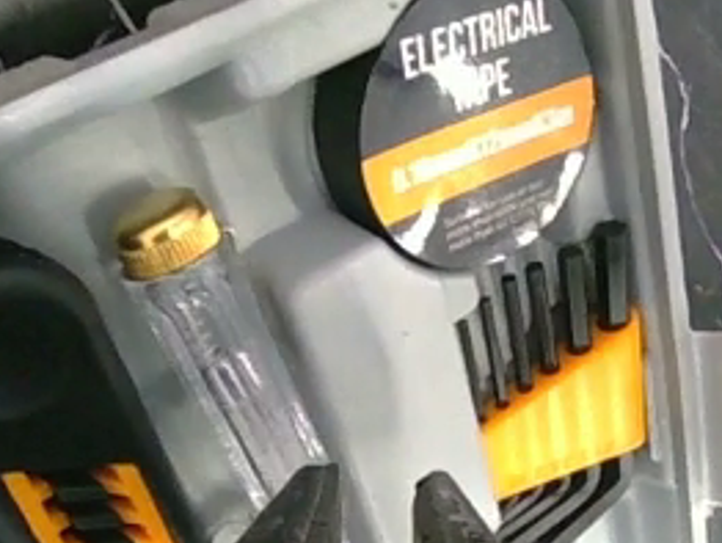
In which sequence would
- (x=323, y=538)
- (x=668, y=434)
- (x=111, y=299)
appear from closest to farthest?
(x=323, y=538)
(x=111, y=299)
(x=668, y=434)

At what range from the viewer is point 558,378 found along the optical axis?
17.9 centimetres

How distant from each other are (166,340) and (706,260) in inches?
4.97

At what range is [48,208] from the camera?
13.4 cm

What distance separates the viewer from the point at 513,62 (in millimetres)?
154

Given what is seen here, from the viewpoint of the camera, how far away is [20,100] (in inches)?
4.47

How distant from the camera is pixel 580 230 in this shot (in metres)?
0.174

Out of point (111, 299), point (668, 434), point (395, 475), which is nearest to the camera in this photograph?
point (111, 299)

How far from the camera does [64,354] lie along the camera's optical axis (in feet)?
0.409

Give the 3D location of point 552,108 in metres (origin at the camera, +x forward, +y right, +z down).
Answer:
(0.160, 0.028, -0.024)

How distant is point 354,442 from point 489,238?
0.036 metres

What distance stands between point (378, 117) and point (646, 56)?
4.4cm

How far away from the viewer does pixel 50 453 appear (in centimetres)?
12.7

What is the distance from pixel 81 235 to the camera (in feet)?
0.451

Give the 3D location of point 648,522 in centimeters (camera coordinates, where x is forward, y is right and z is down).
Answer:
(21.3, 5.8, 5.1)

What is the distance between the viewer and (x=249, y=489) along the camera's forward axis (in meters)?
0.155

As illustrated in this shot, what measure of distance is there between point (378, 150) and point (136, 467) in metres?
0.052

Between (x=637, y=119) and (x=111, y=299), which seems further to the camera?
(x=637, y=119)

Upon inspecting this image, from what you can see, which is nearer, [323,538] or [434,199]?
[323,538]

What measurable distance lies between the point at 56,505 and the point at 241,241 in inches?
1.68

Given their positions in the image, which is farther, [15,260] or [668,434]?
[668,434]

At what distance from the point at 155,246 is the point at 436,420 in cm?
5.5

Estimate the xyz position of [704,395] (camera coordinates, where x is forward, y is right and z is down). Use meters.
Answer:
(0.191, 0.062, 0.022)
